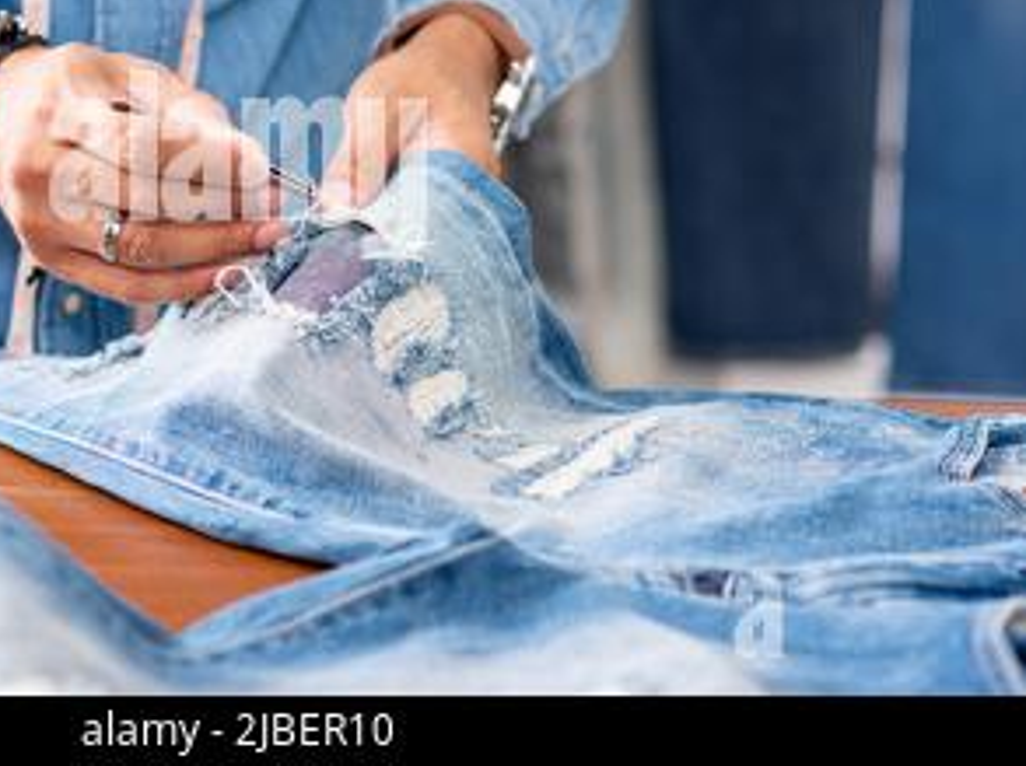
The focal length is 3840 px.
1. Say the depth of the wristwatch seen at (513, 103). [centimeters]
The wristwatch seen at (513, 103) sits about 164.3 cm away.
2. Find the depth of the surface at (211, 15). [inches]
Somewhere near 66.8 in.
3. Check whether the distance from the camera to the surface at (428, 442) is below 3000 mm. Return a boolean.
true
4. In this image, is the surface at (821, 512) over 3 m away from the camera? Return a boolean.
false
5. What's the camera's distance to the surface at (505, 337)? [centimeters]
Estimated at 146.3 cm.
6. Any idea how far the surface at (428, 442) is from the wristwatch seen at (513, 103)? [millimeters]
About 285 mm apart.
